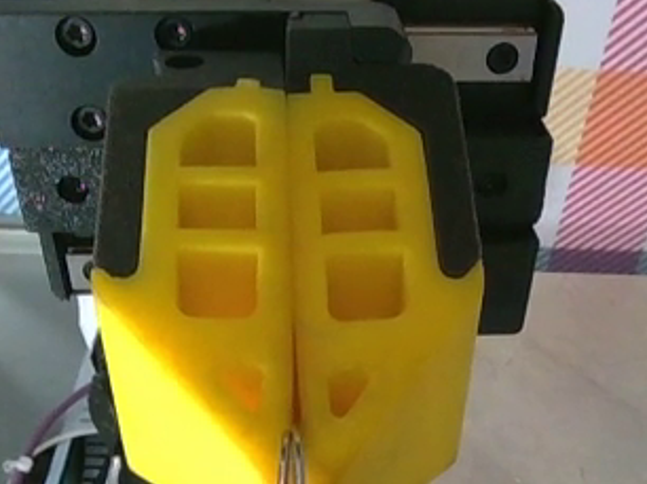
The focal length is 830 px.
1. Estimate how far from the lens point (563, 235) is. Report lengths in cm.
Close to 78.0 cm.
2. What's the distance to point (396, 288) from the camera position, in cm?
That's 10.5 cm.
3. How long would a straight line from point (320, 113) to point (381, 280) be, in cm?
Somewhere around 2.9 cm.
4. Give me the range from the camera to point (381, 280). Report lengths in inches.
It's roughly 4.1 in from the lens.
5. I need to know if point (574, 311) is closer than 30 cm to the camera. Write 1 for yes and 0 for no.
0
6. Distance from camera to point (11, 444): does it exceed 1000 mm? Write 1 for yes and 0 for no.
0
